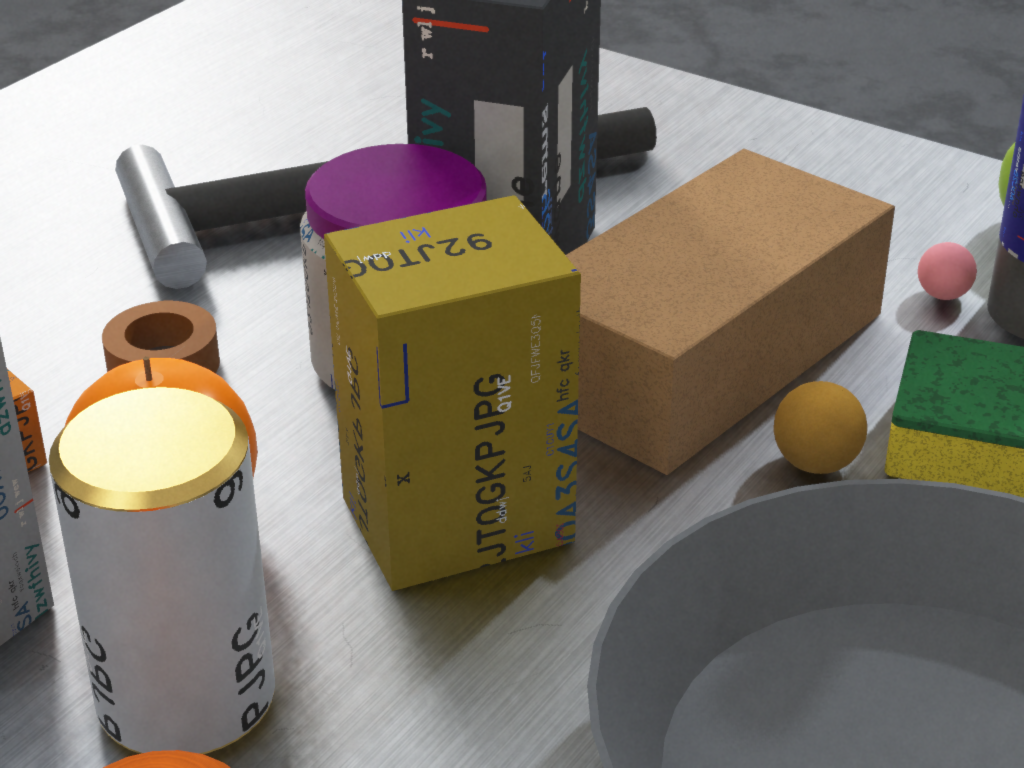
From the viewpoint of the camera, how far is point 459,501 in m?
0.709

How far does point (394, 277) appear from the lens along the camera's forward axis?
2.190 ft

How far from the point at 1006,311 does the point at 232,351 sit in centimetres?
37.2

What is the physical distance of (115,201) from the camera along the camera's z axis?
0.981 m

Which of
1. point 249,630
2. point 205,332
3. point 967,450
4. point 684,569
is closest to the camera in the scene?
point 249,630

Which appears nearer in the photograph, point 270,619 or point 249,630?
point 249,630

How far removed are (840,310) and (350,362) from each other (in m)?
0.264

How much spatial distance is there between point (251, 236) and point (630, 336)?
0.273 meters

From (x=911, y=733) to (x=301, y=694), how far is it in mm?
224

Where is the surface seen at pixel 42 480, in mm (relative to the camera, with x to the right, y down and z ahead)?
(-203, 42, 781)

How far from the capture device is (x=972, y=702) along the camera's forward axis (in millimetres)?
665

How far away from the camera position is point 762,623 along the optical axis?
698mm

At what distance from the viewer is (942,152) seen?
3.359ft

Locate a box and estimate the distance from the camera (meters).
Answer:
(720, 302), 0.781 meters

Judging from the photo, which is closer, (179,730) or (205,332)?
(179,730)

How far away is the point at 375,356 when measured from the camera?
66.1cm

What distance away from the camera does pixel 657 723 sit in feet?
2.131

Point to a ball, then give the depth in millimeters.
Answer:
(820,427), 758 millimeters

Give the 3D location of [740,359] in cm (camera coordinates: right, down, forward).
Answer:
(10.0, -1.1, 79.2)
